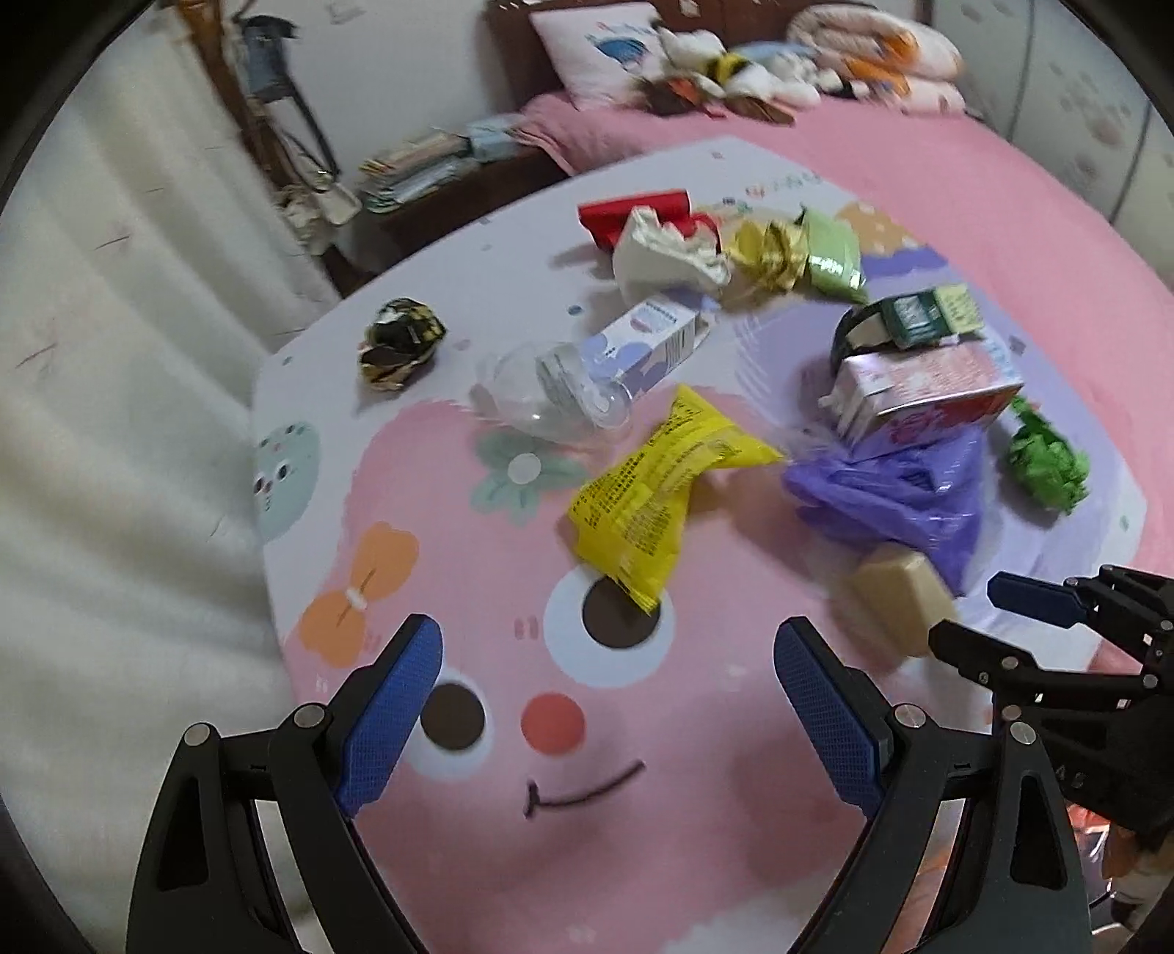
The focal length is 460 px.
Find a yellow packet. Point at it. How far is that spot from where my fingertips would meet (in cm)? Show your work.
Where the fingertips would meet: at (607, 618), depth ≈ 13.1 cm
Yellow packet: at (661, 492), depth ≈ 21.0 cm
Ahead = object depth − fingertip depth = 21.0 − 13.1 = 7.9 cm
Right of the fingertips ≈ 2.5 cm
Down from the fingertips ≈ -3.8 cm
Straight-line distance = √(ahead² + right² + down²) = √(7.9² + 2.5² + (-3.8)²) = 9.1 cm
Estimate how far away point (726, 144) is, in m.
0.409
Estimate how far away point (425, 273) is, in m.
0.361
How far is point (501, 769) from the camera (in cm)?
18.5
